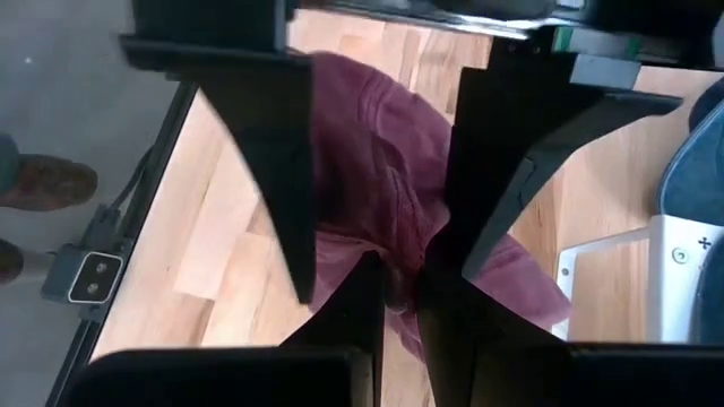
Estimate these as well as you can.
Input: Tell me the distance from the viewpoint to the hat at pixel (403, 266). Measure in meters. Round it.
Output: 0.10 meters
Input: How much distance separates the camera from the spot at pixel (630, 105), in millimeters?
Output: 85 millimeters
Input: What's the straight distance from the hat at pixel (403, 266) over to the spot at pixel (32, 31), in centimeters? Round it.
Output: 206 centimeters
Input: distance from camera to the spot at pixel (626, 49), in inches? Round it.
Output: 3 inches
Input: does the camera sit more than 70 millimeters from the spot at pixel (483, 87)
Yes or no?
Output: yes
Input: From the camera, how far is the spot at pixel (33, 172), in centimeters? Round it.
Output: 109 centimeters
